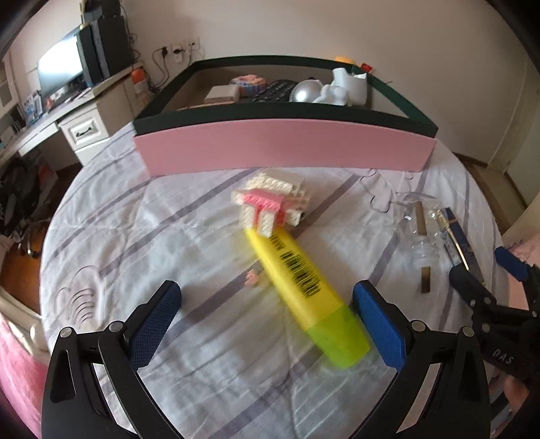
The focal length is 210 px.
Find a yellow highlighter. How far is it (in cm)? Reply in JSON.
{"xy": [317, 308], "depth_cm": 9.2}
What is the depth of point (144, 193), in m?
0.155
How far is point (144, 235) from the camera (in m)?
0.130
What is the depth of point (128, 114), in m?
0.807
